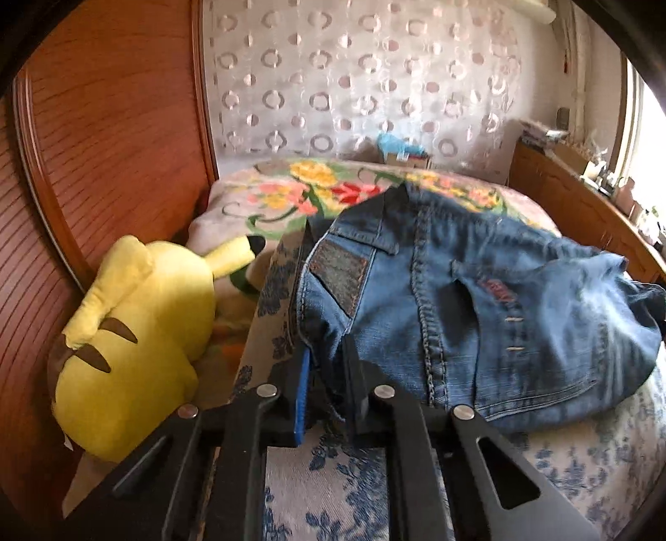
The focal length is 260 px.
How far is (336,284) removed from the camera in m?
0.163

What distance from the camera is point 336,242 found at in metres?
0.197

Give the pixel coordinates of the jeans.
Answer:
(479, 316)

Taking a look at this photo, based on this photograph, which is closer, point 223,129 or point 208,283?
point 208,283

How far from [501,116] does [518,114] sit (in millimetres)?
187

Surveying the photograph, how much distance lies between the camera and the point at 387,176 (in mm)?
1042

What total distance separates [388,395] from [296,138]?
189.2cm

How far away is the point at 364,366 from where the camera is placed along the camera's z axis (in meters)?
0.093

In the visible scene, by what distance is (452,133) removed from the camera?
1563 millimetres

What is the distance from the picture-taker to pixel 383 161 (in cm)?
160.3

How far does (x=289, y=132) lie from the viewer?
163.6 cm

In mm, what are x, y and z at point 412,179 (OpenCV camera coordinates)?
(347, -397, 1045)

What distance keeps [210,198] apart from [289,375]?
84.7 centimetres

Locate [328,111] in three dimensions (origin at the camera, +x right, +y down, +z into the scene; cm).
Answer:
(-2.3, -108.9, 153.3)

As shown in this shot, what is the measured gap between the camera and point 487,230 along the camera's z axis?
0.216m

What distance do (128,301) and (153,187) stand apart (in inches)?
18.03

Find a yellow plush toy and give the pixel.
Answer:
(136, 333)

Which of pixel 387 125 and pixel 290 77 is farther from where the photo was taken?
pixel 387 125

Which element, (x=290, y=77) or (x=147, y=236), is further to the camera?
(x=290, y=77)
